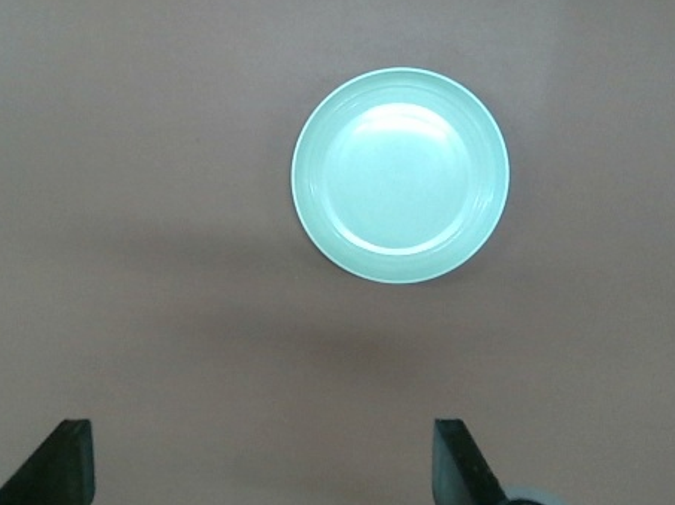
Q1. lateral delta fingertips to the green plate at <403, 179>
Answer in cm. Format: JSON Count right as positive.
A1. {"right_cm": 10.6}

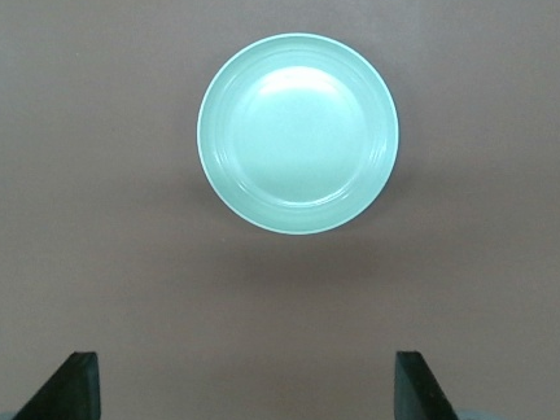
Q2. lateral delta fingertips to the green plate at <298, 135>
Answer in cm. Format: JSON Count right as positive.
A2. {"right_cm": 2.9}

